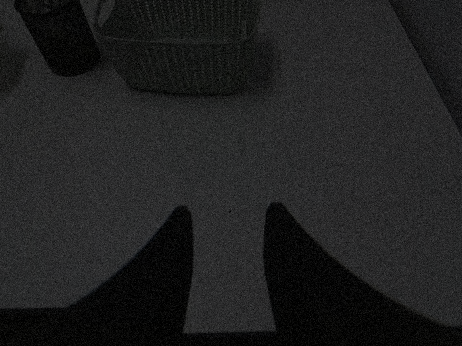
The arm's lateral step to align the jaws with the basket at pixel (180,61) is 0.051 m left.
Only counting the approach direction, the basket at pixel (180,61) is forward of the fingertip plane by 0.332 m.
